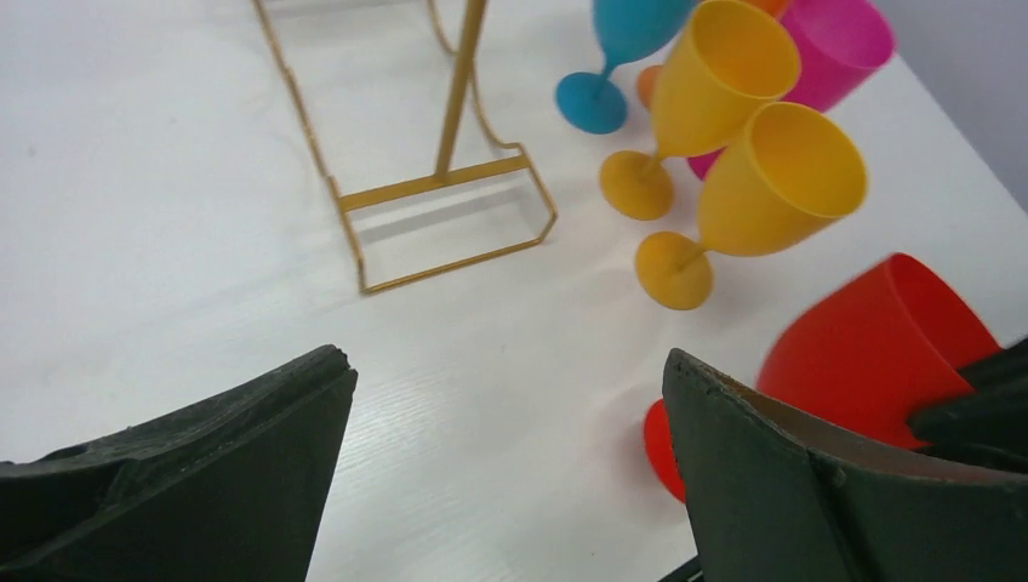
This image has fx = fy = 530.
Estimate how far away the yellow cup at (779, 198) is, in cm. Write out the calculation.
Physical size ≈ 7.7 cm
Endpoints: (742, 130), (802, 239)
Apparent size = √((802 - 742)² + (239 - 130)²) = 124 px
Depth = focal length × physical size / apparent size = 530 × 7.7 / 124 = 32.9 cm
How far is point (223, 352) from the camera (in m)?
0.354
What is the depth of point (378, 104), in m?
0.452
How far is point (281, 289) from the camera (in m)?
0.378
